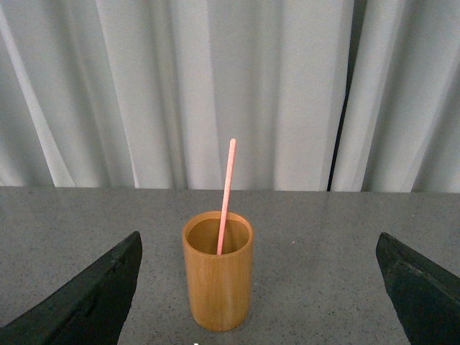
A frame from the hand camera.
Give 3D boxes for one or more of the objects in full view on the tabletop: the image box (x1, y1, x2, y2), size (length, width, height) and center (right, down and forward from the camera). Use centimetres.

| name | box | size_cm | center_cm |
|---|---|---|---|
| orange cup | [183, 211, 254, 331] | [7.8, 7.5, 13.2] | [-1.2, 12.6, 35.4] |

